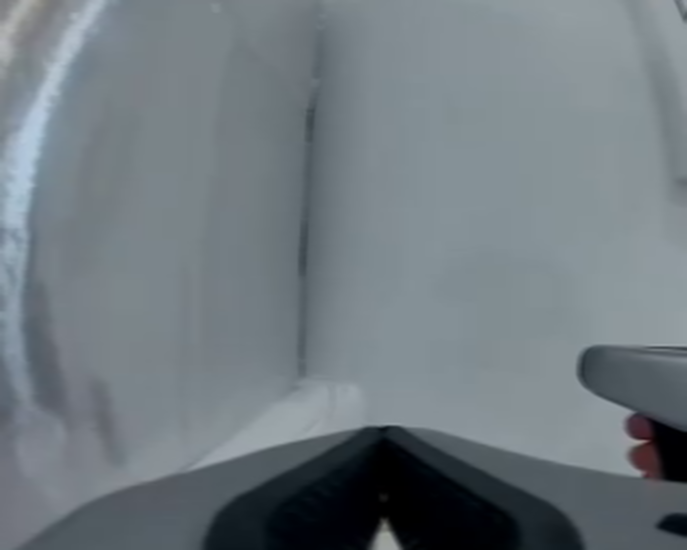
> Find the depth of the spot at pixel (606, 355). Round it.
The depth is 0.12 m.
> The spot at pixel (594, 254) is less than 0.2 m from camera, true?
No.
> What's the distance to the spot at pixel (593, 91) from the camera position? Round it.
Approximately 0.35 m.
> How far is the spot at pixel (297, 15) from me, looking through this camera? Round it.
About 0.31 m.
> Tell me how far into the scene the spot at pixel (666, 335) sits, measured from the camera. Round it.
Maybe 0.31 m.
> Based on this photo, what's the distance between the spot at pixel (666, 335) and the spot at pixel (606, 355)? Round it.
That's roughly 0.38 m.
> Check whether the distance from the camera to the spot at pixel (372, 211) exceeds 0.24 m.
Yes.
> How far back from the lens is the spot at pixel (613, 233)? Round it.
About 0.34 m from the camera.
